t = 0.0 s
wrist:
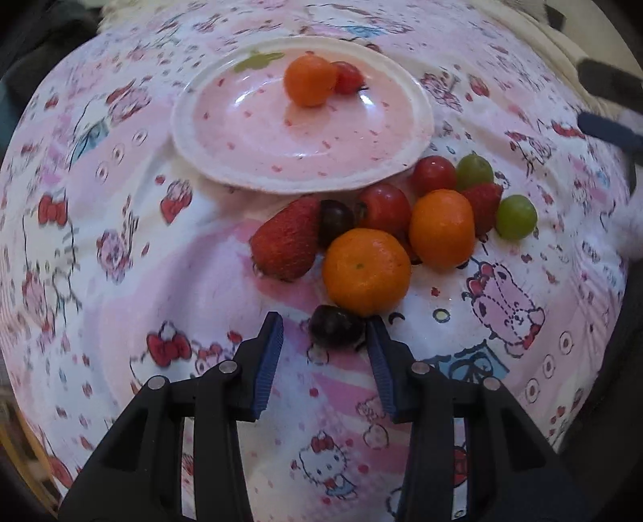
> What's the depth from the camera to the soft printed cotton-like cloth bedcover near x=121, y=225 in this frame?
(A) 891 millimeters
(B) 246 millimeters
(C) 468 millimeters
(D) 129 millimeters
(D) 129 millimeters
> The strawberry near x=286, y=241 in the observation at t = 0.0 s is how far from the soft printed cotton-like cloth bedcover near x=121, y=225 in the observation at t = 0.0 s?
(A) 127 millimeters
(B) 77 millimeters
(A) 127 millimeters
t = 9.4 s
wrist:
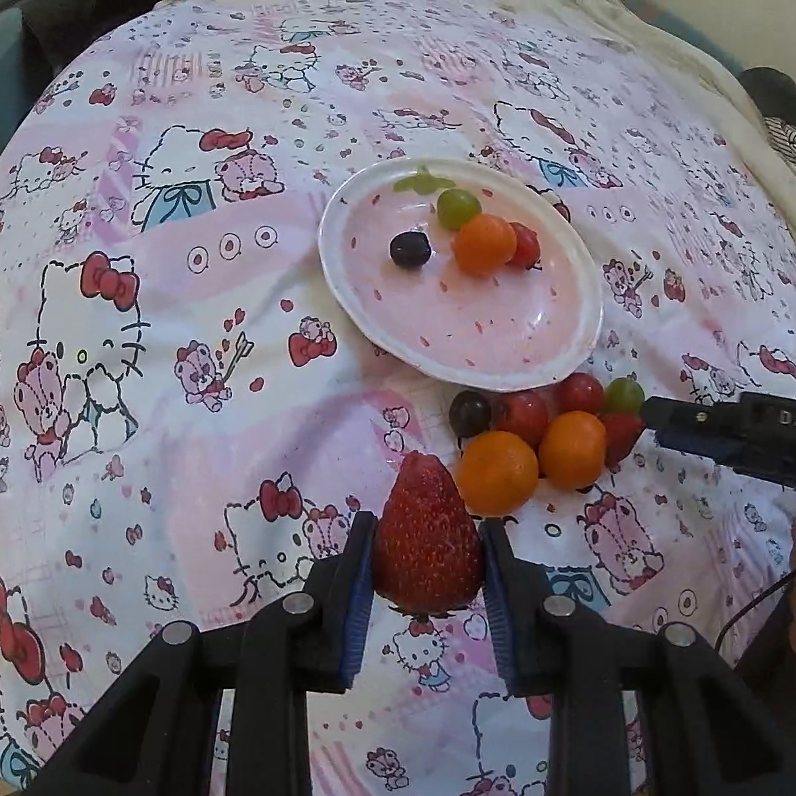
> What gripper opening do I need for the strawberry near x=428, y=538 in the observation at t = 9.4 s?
27 millimeters
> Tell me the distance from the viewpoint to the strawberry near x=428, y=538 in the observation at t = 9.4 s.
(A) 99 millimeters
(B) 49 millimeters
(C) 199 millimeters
(A) 99 millimeters
